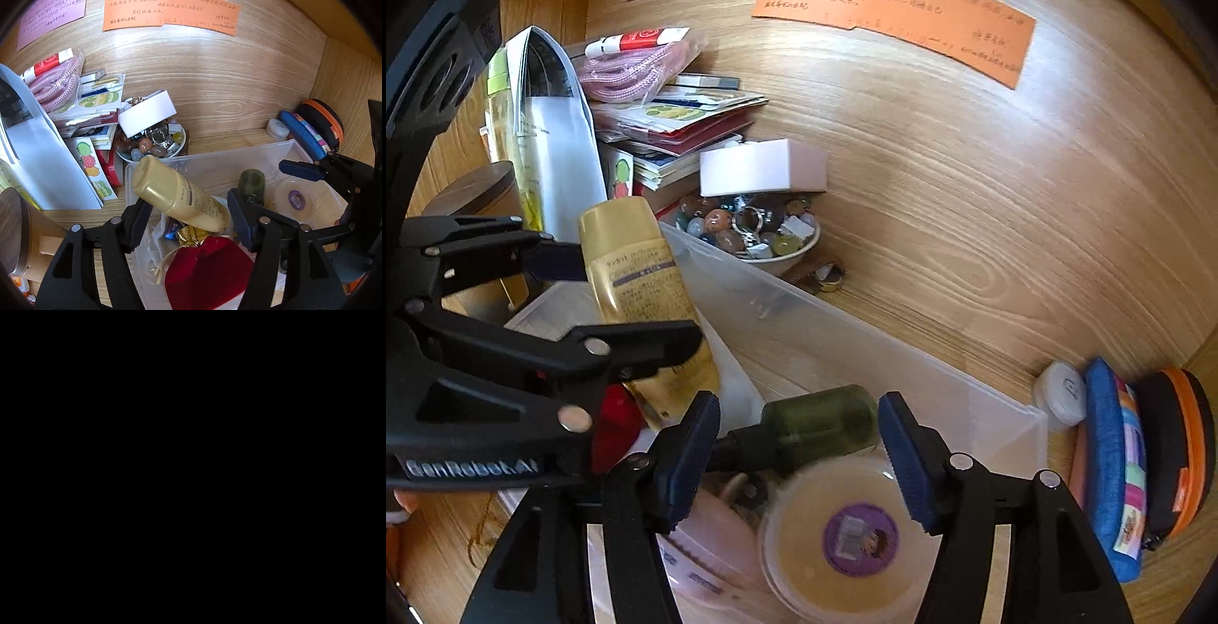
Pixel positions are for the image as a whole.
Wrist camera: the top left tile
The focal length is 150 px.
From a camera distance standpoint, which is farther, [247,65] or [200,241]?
[247,65]

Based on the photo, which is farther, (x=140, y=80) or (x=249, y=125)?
(x=249, y=125)

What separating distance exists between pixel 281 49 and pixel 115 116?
0.342 meters

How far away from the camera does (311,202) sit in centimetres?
13.3

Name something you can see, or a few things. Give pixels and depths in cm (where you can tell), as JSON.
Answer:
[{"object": "dark green spray bottle", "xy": [252, 185], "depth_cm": 17.5}, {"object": "yellow bottle", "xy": [181, 195], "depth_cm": 10.1}, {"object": "red velvet pouch", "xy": [207, 269], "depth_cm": 8.7}, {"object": "white box", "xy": [146, 117], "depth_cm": 17.2}, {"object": "clear plastic bin", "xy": [294, 145]}]

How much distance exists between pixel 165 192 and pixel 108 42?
0.217 meters

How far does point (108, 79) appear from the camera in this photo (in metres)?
0.143

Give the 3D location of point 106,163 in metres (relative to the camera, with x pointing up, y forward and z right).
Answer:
(-0.011, 0.159, -0.103)

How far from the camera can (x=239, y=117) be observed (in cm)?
31.7

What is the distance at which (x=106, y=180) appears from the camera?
0.528 feet

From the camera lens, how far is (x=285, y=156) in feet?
0.745

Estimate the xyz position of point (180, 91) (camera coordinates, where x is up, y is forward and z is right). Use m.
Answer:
(0.109, 0.234, -0.019)

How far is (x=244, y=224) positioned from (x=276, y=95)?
345 mm

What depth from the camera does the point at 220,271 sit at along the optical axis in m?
0.085

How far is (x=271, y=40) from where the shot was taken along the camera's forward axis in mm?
192

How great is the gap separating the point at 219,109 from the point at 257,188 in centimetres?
18.0

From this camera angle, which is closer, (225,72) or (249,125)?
(225,72)

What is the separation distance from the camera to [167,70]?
20.4cm
